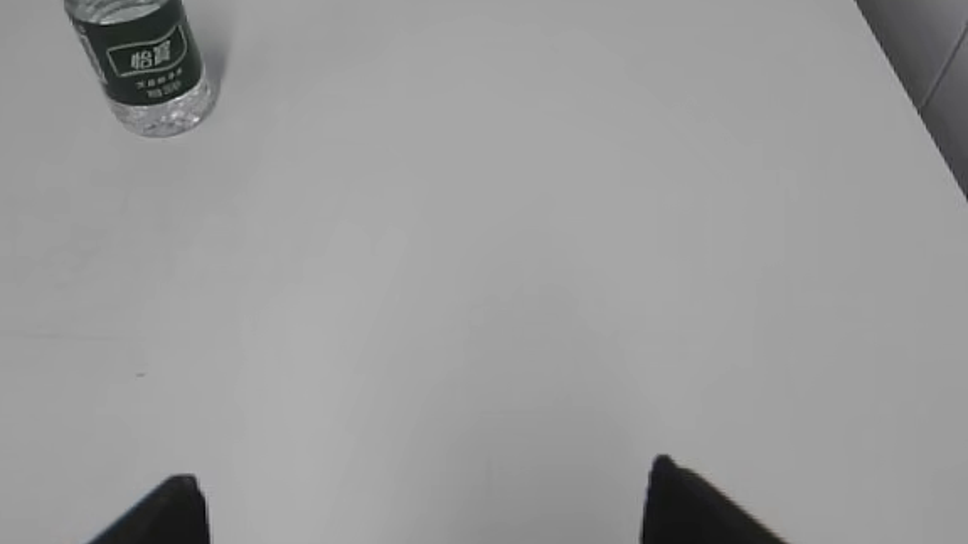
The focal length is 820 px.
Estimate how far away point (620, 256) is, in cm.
42.7
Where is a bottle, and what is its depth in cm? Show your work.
Pixel: (142, 48)
Edge pixels: (91, 65), (189, 23)
Apparent size = √((189 − 91)² + (65 − 23)²) = 107 px
Physical size ≈ 5.8 cm
Depth = focal length × physical size / apparent size = 820 × 5.8 / 107 = 44.4 cm
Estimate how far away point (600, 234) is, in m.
0.437
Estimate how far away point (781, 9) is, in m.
0.547
